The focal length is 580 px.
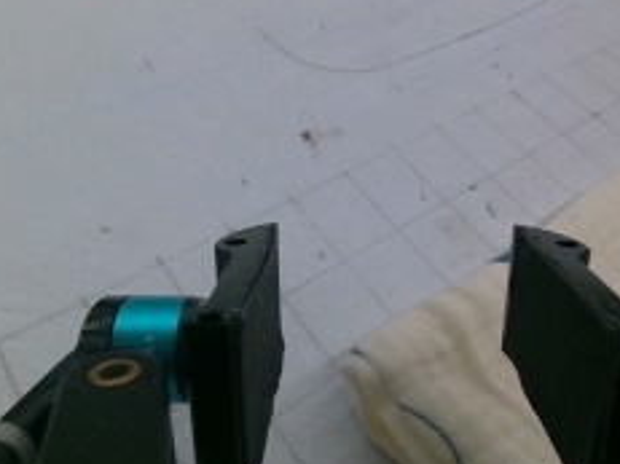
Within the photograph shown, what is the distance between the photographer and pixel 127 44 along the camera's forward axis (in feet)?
0.64

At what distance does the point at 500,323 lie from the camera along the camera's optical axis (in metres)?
0.11

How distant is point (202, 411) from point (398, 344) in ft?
0.20

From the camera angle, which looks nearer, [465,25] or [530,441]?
[530,441]

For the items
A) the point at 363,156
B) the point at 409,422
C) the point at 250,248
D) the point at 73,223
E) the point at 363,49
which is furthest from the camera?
the point at 363,49

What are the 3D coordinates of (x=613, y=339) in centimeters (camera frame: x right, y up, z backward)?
(3.7, -1.3, -6.8)

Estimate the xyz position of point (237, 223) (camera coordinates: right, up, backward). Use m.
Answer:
(-0.019, 0.002, -0.155)

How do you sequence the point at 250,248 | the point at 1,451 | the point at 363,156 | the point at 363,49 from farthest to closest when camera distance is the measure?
the point at 363,49
the point at 363,156
the point at 250,248
the point at 1,451

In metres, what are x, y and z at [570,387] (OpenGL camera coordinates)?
(0.036, -0.022, -0.079)

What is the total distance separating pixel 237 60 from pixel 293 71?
0.062 feet

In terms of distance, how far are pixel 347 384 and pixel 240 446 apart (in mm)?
62

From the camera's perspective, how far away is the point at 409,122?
18.9cm

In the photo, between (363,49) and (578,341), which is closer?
(578,341)

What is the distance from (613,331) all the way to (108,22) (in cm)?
18.6

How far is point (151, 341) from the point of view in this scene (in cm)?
7.6

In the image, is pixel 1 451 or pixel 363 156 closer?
pixel 1 451

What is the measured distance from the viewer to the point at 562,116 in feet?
0.66

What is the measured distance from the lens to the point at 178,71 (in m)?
0.19

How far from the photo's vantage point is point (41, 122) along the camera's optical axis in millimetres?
168

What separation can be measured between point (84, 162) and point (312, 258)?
2.66 inches

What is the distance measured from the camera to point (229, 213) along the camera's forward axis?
0.516 ft

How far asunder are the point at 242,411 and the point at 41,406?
2.3 cm

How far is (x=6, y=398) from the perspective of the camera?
0.12 meters
